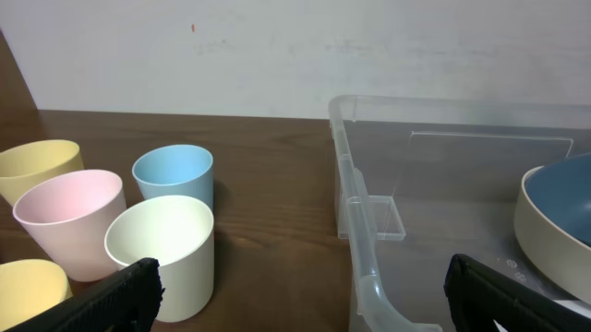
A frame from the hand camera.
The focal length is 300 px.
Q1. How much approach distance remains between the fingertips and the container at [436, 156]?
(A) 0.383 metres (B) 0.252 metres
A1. B

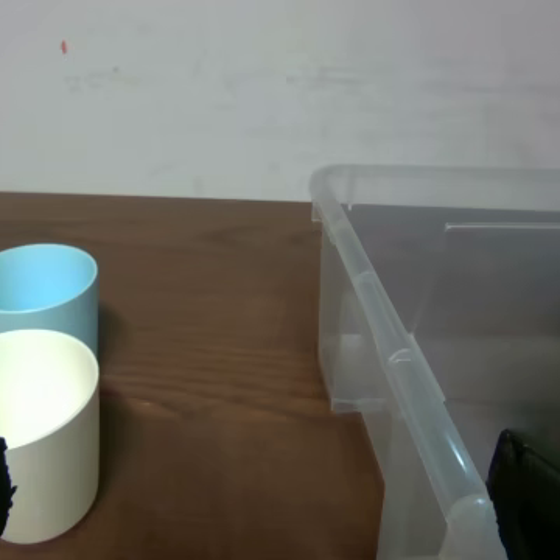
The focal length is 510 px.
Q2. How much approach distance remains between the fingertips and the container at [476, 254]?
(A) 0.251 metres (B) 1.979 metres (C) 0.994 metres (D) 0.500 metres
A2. A

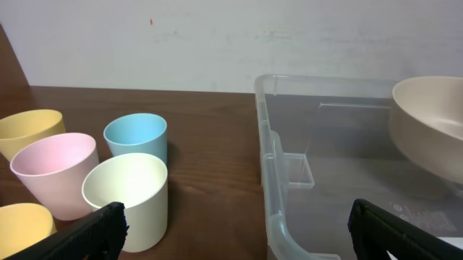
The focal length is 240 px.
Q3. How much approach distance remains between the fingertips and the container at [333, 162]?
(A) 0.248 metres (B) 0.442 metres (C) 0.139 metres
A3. A

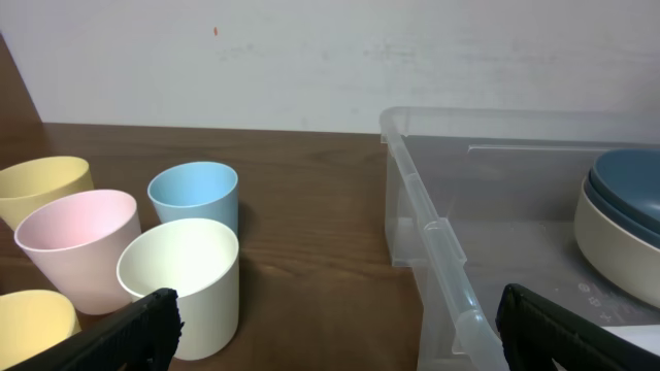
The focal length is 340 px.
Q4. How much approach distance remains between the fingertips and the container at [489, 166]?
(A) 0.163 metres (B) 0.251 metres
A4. B

